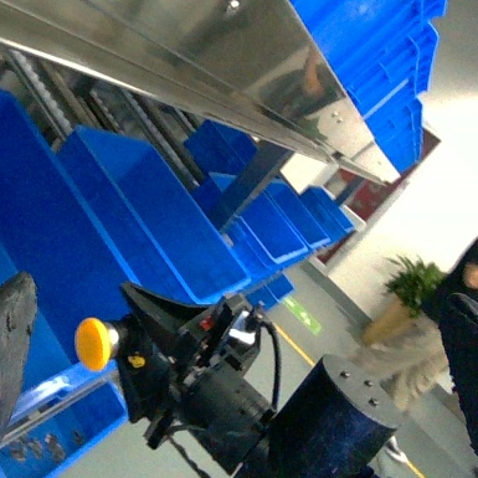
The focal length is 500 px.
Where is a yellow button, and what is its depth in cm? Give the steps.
Location: (94, 347)
Edges: (93, 318), (93, 370)
Span in the image = 370 - 318 = 52 px
Actual span ~ 3.8 cm
Distance = focal length * actual span / span in the image = 500 * 3.8 / 52 = 36.5 cm
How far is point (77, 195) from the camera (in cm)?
72.6
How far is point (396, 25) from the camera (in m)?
0.556
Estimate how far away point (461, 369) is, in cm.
9.2
